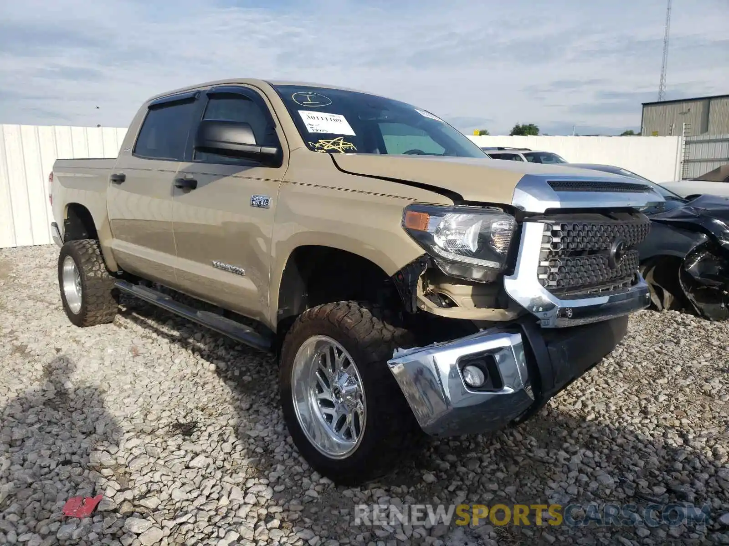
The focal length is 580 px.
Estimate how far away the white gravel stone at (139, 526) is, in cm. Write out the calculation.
Edges: (125, 521), (151, 525)
Real size ≈ 12.1 cm
Size in the image = √((151 − 125)² + (525 − 521)²) = 26 px
Depth = focal length × real size / size in the image = 580 × 12.1 / 26 = 269.9 cm
